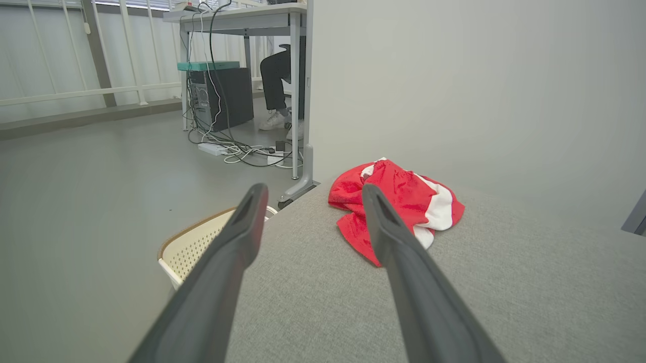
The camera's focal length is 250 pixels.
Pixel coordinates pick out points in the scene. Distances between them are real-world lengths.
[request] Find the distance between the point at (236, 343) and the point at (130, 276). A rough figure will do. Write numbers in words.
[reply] Eighty-one centimetres
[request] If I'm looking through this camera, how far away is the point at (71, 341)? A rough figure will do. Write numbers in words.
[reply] Fifty-nine centimetres
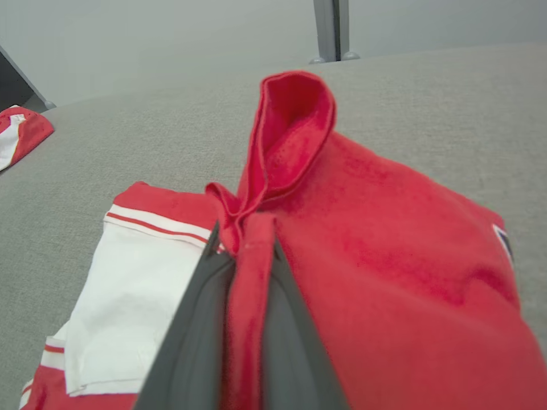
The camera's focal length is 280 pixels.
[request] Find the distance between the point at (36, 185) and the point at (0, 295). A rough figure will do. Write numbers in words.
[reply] Fourteen centimetres
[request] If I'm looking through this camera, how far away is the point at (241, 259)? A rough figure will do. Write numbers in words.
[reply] Eight centimetres
